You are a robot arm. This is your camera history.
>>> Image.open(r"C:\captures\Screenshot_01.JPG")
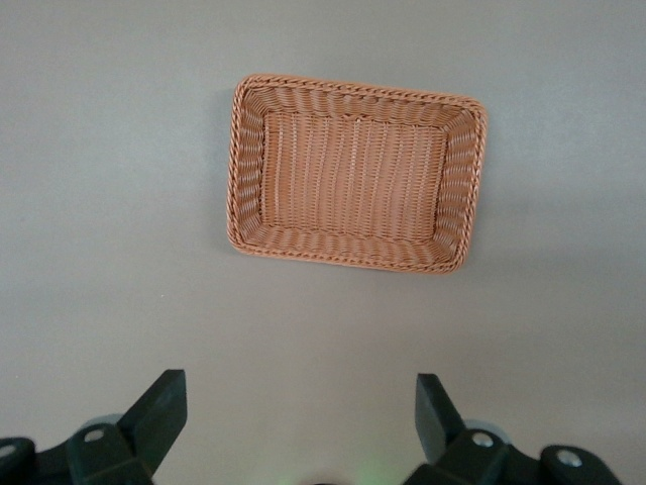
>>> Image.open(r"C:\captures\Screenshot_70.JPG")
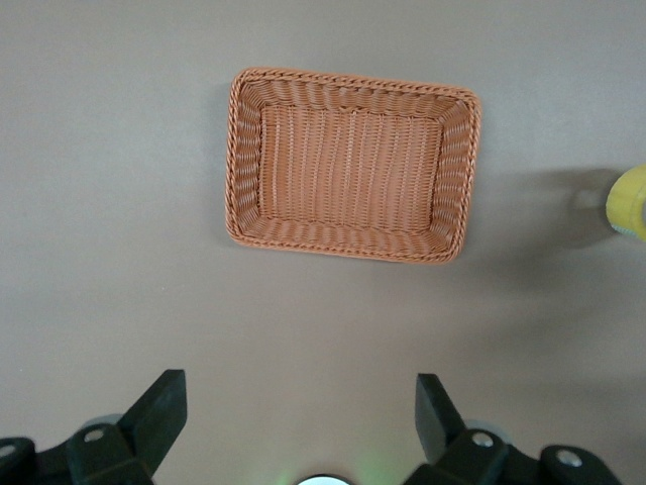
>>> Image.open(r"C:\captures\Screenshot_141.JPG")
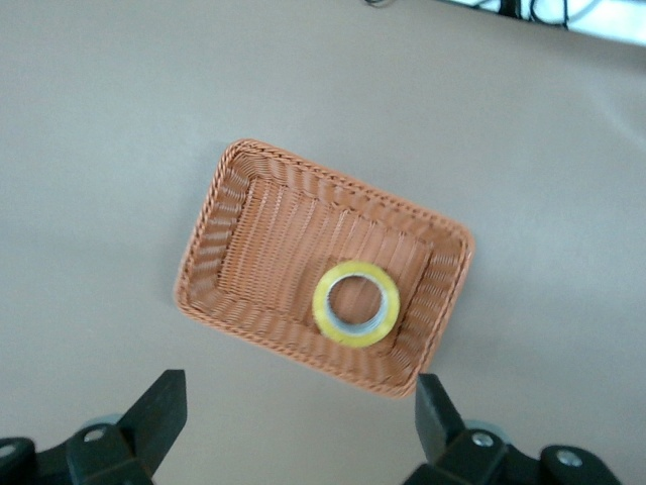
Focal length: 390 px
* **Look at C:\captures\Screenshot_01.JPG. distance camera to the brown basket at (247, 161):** 22.1 inches
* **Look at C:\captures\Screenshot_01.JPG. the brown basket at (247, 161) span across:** 13.6 inches
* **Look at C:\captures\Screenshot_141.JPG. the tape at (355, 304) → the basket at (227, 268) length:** 7.6 inches
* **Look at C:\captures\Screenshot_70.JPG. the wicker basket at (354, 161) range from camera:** 23.8 inches
